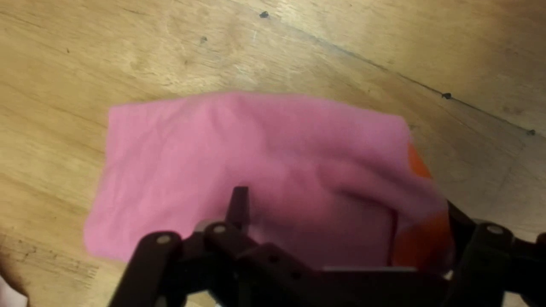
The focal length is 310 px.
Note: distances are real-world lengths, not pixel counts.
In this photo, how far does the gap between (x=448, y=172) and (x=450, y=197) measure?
0.066ft

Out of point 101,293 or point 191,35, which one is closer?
point 191,35

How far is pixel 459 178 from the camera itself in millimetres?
236

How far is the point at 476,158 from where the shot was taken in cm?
23.3

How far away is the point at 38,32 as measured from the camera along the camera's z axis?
229mm

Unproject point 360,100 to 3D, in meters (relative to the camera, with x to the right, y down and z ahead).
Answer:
(0.063, -0.040, 0.229)

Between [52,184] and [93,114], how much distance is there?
6.7cm

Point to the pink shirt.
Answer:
[256,136]

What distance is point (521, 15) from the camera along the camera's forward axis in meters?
0.218

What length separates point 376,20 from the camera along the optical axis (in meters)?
0.221

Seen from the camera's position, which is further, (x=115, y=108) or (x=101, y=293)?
(x=101, y=293)

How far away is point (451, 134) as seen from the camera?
231mm

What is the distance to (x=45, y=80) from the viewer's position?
0.234 metres

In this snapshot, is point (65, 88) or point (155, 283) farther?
point (65, 88)

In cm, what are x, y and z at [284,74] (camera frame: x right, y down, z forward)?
(0.8, -5.9, 22.8)

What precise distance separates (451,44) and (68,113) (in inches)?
11.23

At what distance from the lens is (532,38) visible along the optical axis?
0.723 ft

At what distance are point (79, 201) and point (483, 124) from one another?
313mm
